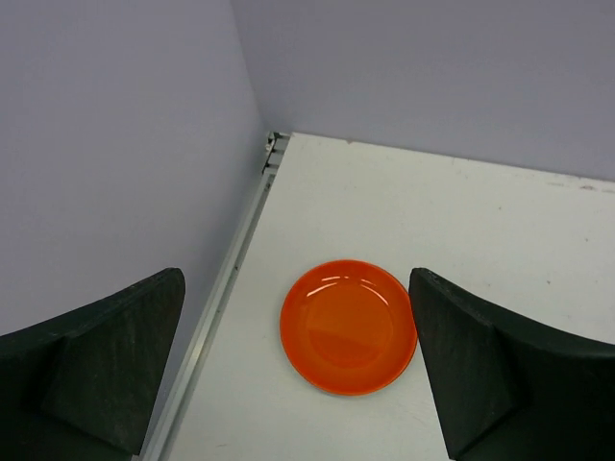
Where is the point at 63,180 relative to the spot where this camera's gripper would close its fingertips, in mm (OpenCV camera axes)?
(-167, -56, 112)

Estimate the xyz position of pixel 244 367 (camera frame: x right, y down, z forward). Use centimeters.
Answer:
(-7.4, 14.9, 42.2)

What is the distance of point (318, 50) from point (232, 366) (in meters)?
0.384

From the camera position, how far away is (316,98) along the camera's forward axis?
51.2cm

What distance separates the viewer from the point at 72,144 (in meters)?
0.262

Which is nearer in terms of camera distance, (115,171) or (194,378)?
(115,171)

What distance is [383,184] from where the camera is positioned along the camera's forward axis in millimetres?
520

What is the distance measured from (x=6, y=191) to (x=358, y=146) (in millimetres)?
431

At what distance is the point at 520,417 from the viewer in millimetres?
72

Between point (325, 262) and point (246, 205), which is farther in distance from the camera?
point (246, 205)

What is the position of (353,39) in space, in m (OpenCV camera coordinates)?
(0.049, -0.223, 0.424)

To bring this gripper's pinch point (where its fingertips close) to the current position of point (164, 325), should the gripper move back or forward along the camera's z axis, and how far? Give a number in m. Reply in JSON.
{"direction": "back", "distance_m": 0.018}

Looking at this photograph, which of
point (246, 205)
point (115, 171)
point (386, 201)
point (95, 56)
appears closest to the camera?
point (95, 56)

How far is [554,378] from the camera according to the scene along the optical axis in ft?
0.200

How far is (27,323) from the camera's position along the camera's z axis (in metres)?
0.257

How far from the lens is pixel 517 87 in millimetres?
419

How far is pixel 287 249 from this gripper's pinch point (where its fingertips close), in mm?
338

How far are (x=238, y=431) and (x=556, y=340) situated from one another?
0.387m

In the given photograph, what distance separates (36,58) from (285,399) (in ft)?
1.190

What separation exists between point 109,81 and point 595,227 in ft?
1.800

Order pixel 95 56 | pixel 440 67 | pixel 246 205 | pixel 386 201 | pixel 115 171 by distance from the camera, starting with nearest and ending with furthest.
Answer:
pixel 95 56 → pixel 115 171 → pixel 440 67 → pixel 386 201 → pixel 246 205

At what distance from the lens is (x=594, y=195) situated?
0.482m

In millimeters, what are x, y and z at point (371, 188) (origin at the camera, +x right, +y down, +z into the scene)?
(84, -65, 519)

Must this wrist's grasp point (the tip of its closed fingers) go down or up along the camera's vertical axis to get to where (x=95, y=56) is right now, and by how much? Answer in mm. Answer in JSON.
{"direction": "up", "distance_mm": 145}

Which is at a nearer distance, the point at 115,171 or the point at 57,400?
the point at 57,400

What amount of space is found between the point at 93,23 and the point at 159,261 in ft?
0.715

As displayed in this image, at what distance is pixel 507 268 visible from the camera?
44.8 cm
